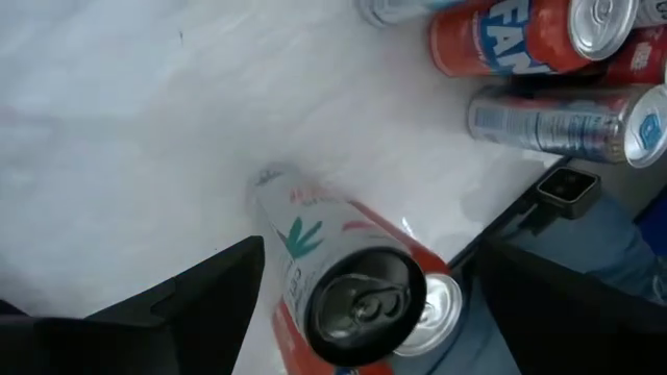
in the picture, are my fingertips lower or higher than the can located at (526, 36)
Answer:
lower
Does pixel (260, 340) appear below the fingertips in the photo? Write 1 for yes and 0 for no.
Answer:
1
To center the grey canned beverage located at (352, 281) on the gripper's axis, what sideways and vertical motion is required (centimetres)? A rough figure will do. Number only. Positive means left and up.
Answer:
(+0, -2)
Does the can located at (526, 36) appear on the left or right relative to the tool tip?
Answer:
right
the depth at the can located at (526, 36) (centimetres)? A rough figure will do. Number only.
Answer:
20
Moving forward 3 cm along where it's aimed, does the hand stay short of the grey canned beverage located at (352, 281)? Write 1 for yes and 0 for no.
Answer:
0
